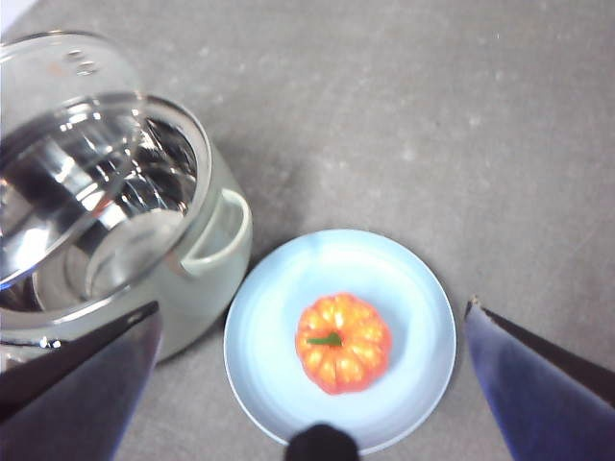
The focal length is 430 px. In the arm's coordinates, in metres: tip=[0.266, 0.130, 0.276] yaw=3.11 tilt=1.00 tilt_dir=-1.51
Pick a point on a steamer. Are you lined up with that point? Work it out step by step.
Steamer: at (207, 249)
Where the gripper would land if it went straight down: (353, 451)
Gap right in the image ≈ -0.103 m
Gap up in the image ≈ 0.127 m
Image right, in the arm's axes = (cos(yaw), sin(yaw)) = (cos(3.11), sin(3.11)) = (-1.000, 0.032)
Image up, in the arm's axes = (-sin(yaw), cos(yaw)) = (-0.032, -1.000)
Move = gap right * image right + gap up * image up = -0.103 * (-1.000, 0.032) + 0.127 * (-0.032, -1.000) = (0.099, -0.130) m
New position = tip + move = (0.266, 0.130) + (0.099, -0.130) = (0.365, 0.000) m
Distance to move = sqrt(0.099^2 + (-0.130)^2) = 0.163 m
Lined up (within 0.02 m)? 0.163 >= 0.02, so no
